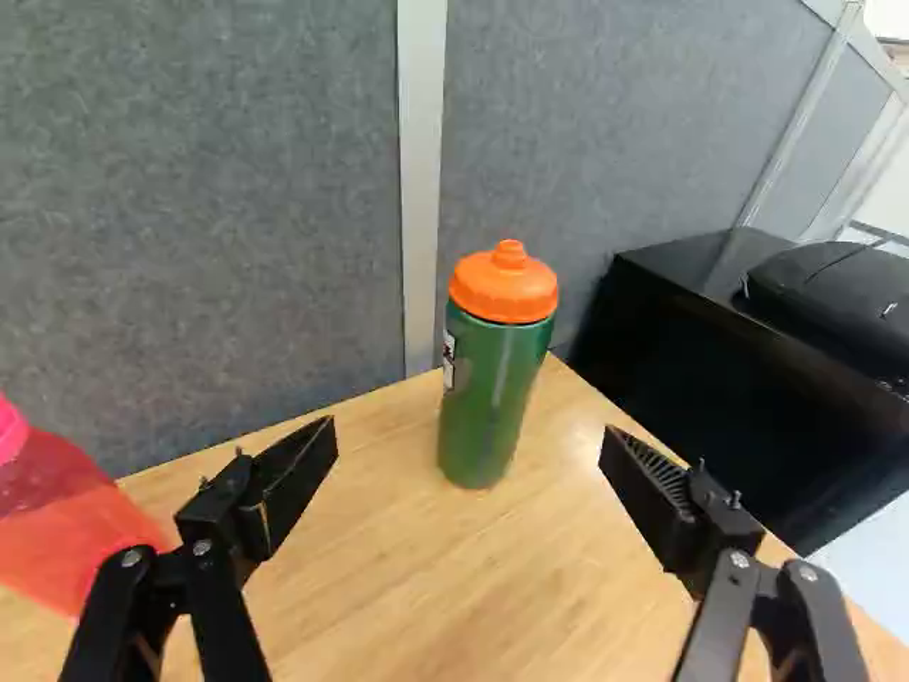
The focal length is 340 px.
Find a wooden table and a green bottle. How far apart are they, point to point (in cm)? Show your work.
Wooden table: pixel (426, 583), depth ≈ 25.3 cm
Green bottle: pixel (492, 391), depth ≈ 23.4 cm
Difference in the image plane ≈ 15.3 cm
Depth difference = 25.3 - 23.4 = 1.9 cm
Distance = √(difference in the image plane² + depth difference²) = √(15.3² + 1.9²) = 15.4 cm
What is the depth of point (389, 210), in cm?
32.1
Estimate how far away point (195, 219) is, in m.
0.245
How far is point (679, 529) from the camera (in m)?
0.115
